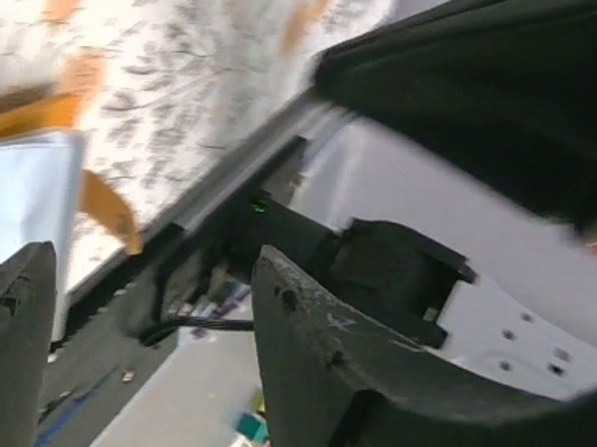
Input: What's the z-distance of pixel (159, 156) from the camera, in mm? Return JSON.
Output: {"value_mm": 350}
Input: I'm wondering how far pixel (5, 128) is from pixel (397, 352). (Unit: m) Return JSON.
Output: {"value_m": 0.169}
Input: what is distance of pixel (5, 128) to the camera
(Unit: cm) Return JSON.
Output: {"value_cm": 21.3}
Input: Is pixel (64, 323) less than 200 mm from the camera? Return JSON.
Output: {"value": false}
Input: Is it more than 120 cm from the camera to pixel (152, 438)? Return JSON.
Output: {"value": false}
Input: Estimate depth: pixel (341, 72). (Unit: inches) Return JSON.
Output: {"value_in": 7.9}
